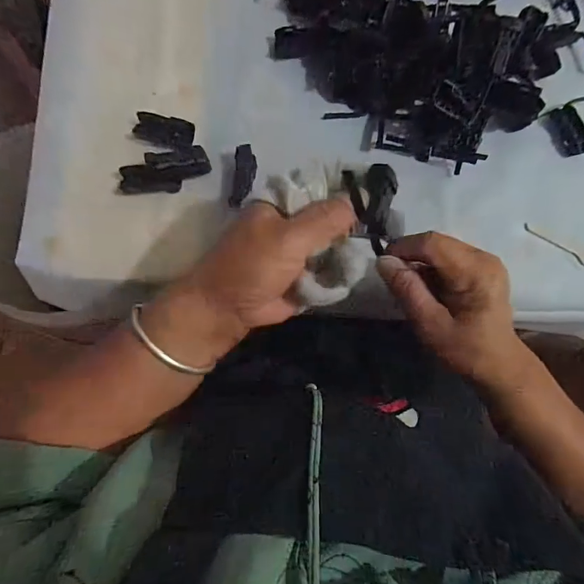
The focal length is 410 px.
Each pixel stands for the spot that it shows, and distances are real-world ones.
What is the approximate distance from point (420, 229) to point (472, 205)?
5.3 cm

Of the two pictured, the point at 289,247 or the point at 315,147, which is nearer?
the point at 289,247

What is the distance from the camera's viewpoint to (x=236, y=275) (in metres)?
0.245

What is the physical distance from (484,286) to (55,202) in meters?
0.316

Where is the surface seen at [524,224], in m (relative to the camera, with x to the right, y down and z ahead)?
(0.204, -0.058, 0.356)

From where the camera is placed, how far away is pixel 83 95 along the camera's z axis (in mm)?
352

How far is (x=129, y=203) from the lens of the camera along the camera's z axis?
0.342 meters

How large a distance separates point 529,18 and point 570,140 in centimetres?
10.6

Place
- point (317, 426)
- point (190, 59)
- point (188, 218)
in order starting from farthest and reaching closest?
point (190, 59) → point (188, 218) → point (317, 426)

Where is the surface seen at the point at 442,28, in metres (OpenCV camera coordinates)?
(0.125, -0.216, 0.351)

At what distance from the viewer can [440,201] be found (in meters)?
0.358

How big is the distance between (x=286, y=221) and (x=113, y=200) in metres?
0.168

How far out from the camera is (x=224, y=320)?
25.7 cm

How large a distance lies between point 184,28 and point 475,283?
332mm

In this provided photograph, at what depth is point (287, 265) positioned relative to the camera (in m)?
0.251

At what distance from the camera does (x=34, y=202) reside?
33.2 centimetres

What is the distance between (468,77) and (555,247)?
0.161m

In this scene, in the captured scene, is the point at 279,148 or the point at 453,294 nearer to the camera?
the point at 453,294

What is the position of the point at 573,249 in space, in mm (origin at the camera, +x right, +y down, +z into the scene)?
(249, -37, 353)

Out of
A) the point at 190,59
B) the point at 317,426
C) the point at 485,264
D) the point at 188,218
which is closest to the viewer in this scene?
the point at 317,426

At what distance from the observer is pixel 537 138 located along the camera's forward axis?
37.1 cm

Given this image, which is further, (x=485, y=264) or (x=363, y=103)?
(x=363, y=103)

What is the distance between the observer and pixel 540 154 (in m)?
0.368
